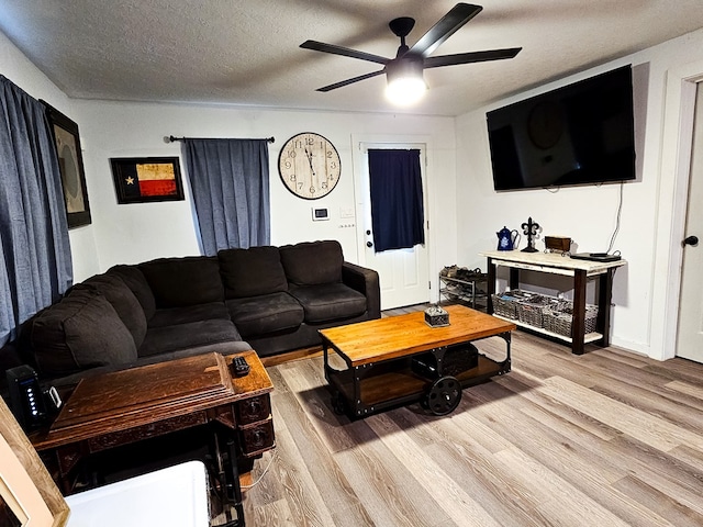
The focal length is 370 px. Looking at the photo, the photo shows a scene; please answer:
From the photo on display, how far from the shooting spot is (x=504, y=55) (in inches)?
79.8

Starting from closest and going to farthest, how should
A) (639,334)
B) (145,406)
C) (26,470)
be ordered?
(26,470) → (145,406) → (639,334)

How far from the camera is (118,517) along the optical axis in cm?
88

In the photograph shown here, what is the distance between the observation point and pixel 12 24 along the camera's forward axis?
78.1 inches

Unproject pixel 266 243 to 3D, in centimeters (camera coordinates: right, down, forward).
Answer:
(-90, -21, 395)

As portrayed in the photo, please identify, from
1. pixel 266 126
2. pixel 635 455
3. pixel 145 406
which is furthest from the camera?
pixel 266 126

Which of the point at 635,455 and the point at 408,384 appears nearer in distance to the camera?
the point at 635,455

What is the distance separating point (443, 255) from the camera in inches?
195

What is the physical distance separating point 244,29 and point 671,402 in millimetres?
3413

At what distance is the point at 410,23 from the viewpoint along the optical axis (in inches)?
84.3

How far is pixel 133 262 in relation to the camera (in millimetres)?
3639

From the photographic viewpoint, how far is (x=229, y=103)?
12.2ft

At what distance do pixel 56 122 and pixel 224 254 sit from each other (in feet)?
5.21

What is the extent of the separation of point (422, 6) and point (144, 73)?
2.06m

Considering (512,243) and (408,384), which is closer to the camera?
(408,384)

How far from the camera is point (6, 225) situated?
1.83 meters

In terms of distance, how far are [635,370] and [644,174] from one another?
1506 mm

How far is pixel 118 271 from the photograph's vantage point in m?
3.00

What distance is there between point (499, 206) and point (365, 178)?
1581 mm

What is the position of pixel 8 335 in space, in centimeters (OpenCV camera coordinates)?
(-161, 34, 176)

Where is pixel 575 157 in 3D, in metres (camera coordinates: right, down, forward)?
(1.95, -0.93, 3.27)

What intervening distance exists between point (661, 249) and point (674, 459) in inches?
65.8

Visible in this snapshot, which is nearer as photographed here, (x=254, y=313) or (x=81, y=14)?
(x=81, y=14)
